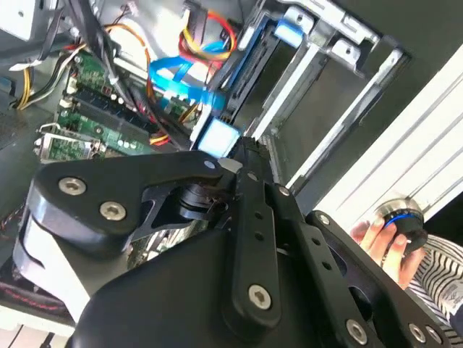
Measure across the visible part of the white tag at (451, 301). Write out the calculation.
Physical size ≈ 6.3 cm
Edges: (451, 283), (451, 314)
Size in pixels = 314 − 283 = 31 px
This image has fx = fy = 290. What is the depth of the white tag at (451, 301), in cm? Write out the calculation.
Depth = focal length × physical size / size in pixels = 290 × 6.3 / 31 = 58.9 cm
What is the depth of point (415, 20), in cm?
14.9
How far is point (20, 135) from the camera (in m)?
0.31
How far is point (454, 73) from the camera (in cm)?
33.0
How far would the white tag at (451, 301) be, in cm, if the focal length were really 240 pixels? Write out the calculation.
Depth = focal length × physical size / size in pixels = 240 × 6.3 / 31 = 48.8 cm
